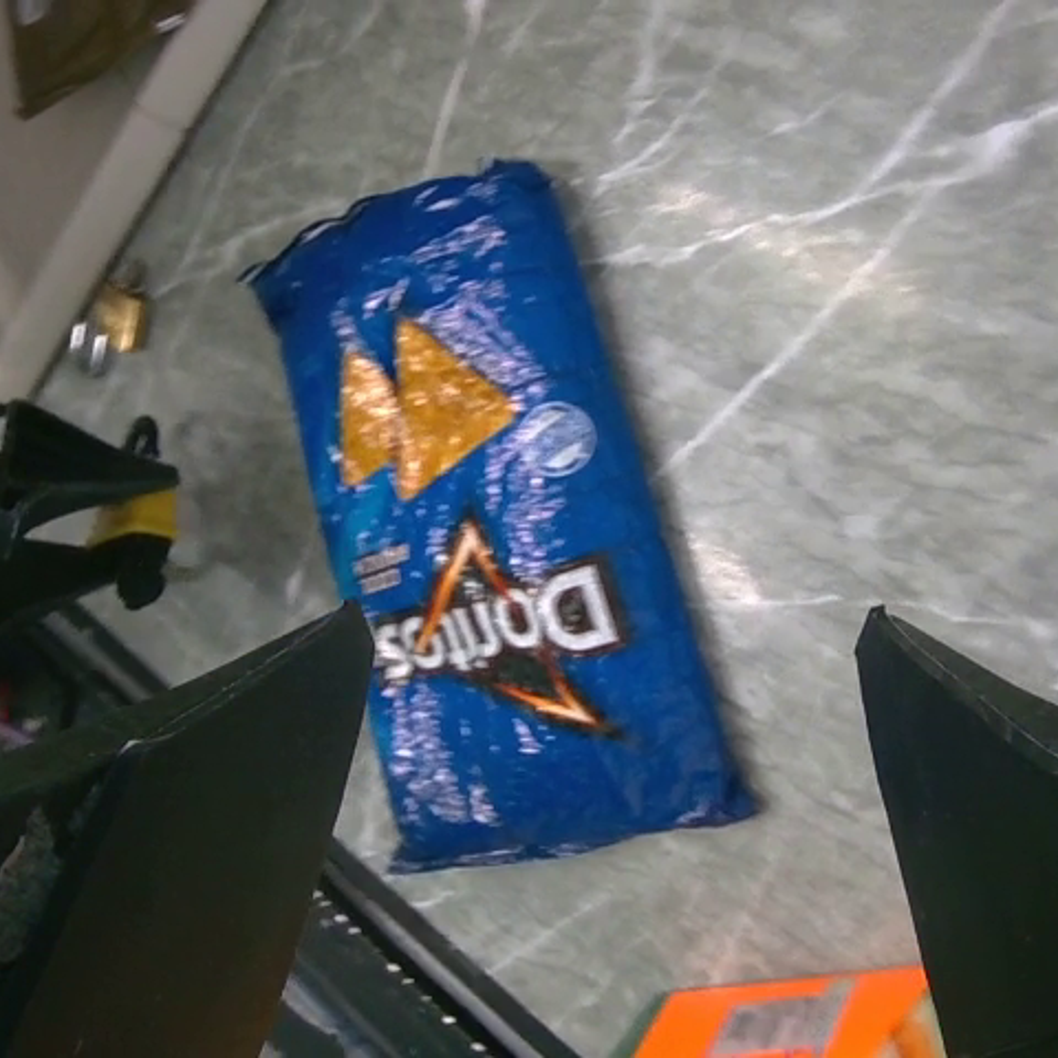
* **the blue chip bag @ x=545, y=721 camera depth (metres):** 0.36
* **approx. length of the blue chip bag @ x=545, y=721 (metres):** 0.29
